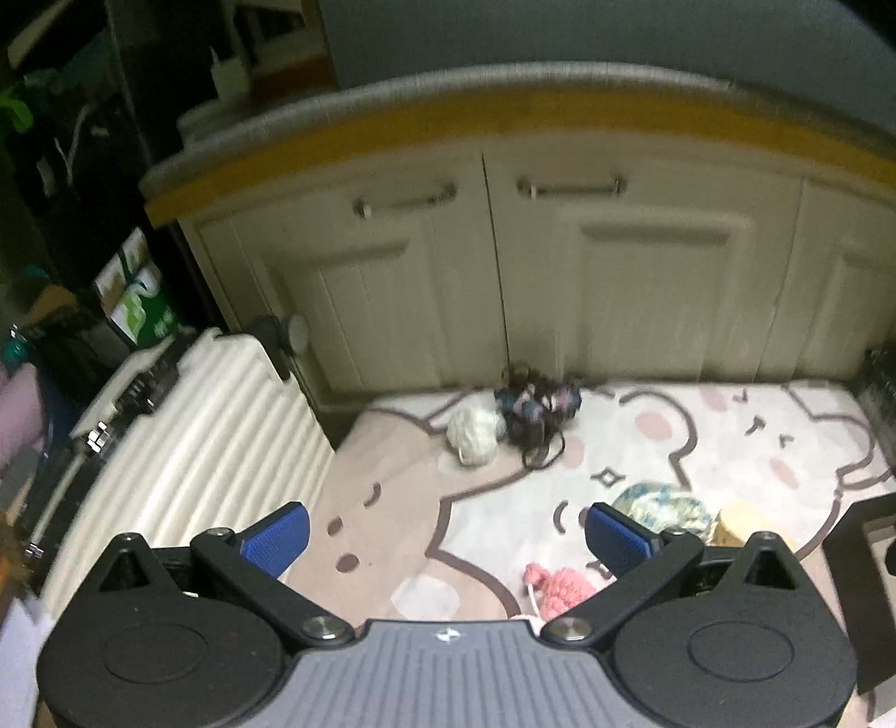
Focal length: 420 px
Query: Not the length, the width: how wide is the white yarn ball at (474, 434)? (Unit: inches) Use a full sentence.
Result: Side to side, the width of the white yarn ball at (474, 434) is about 2.3 inches.
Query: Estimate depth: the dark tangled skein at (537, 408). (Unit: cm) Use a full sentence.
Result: The camera sees the dark tangled skein at (537, 408) at a depth of 44.0 centimetres.
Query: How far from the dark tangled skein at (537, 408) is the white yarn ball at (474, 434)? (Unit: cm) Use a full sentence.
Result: As the crow flies, the white yarn ball at (474, 434) to the dark tangled skein at (537, 408) is 7.3 centimetres.
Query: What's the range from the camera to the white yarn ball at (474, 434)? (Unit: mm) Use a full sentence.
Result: Seen from the camera, the white yarn ball at (474, 434) lies at a depth of 436 millimetres.
